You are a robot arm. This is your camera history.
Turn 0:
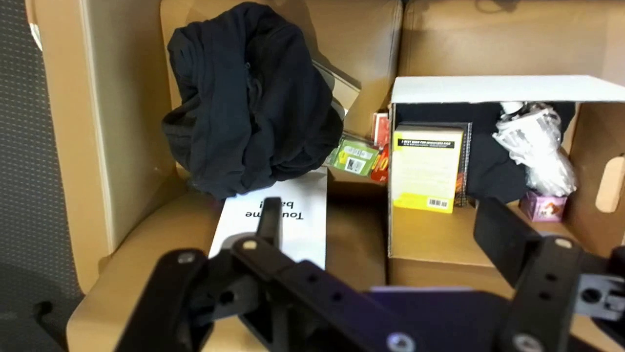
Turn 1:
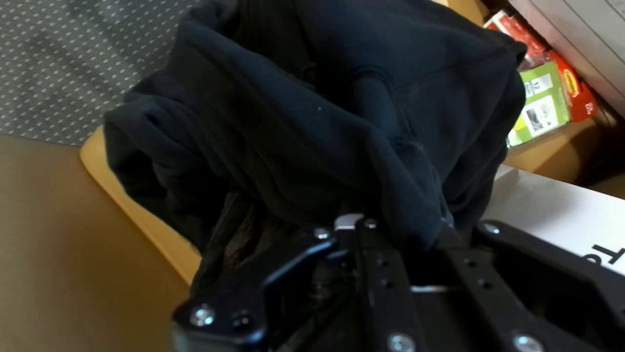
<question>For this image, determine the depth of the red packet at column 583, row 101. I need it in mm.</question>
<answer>459 millimeters</answer>
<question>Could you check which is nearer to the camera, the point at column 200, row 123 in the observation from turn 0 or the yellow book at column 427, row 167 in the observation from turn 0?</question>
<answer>the point at column 200, row 123 in the observation from turn 0</answer>
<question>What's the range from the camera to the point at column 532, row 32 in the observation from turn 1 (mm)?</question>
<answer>459 millimeters</answer>
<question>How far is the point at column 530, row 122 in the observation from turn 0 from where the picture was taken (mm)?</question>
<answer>699 millimeters</answer>
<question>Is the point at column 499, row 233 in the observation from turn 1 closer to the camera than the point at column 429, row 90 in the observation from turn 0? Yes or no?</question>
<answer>yes</answer>
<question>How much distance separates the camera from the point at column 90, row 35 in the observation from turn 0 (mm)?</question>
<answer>632 millimeters</answer>
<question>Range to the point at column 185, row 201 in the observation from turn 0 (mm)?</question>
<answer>898 millimeters</answer>
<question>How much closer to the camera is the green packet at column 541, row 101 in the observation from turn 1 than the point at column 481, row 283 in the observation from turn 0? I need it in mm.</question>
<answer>242 millimeters</answer>
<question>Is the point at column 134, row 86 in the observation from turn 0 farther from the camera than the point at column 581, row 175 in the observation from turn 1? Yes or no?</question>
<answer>yes</answer>
